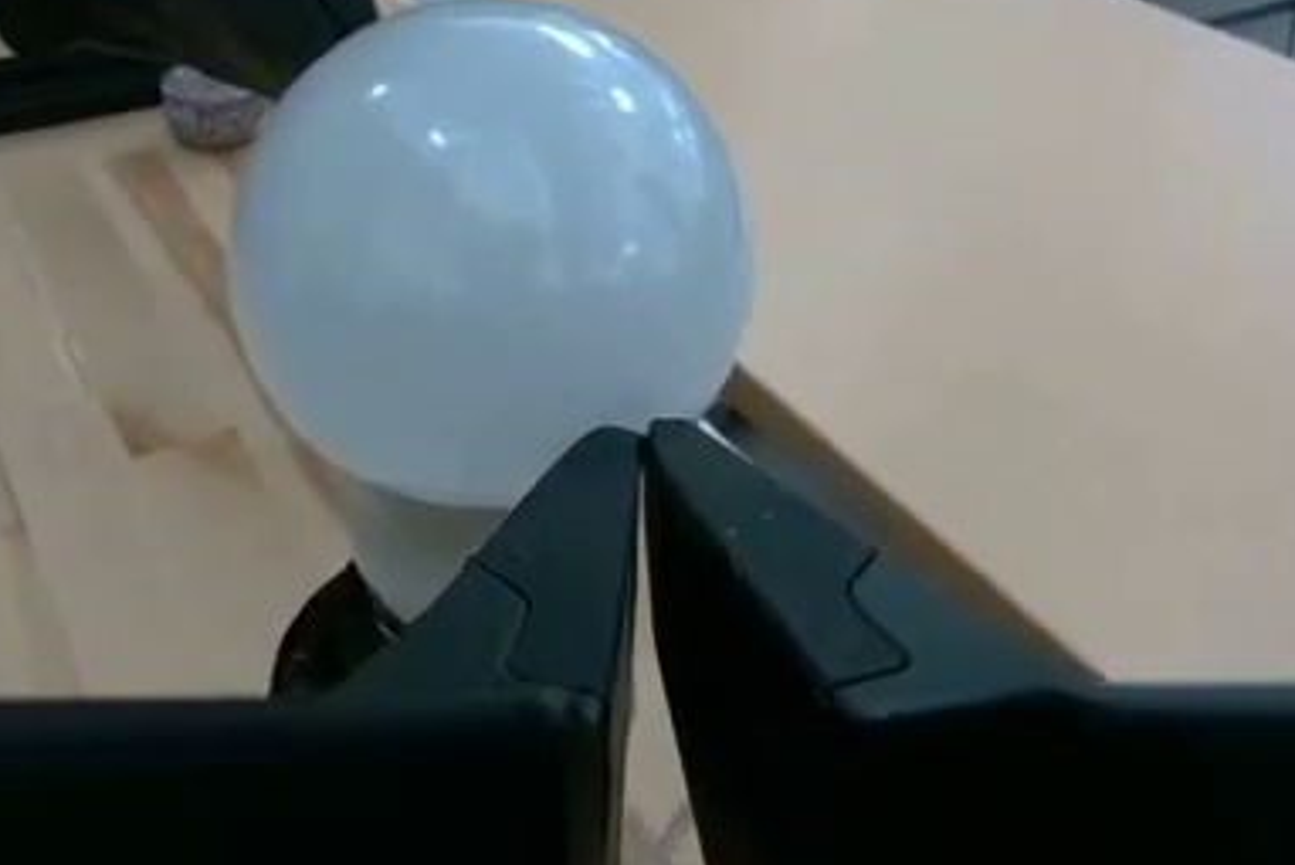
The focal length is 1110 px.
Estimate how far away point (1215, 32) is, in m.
0.989
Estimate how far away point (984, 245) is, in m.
0.655
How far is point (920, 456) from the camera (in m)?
0.501
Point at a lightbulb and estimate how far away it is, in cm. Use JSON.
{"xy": [489, 242], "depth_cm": 10.5}
